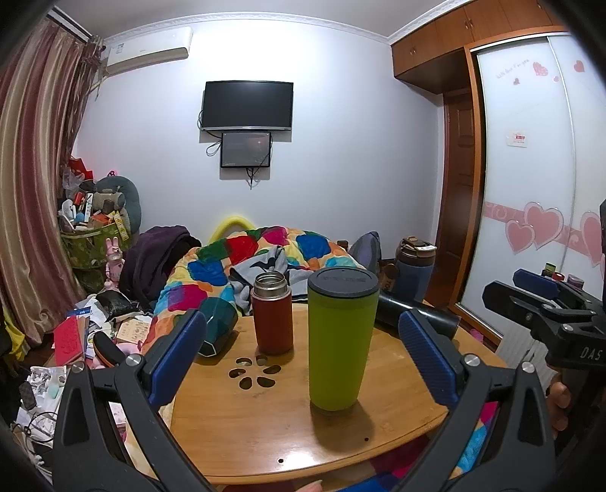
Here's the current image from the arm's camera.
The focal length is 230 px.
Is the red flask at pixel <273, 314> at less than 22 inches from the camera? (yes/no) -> yes
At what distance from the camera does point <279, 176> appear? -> 75.6 inches
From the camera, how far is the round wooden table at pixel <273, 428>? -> 8.3 inches
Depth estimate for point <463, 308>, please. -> 54.4 inches
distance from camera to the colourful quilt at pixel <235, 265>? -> 32.8 inches
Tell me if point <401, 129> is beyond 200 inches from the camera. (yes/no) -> no
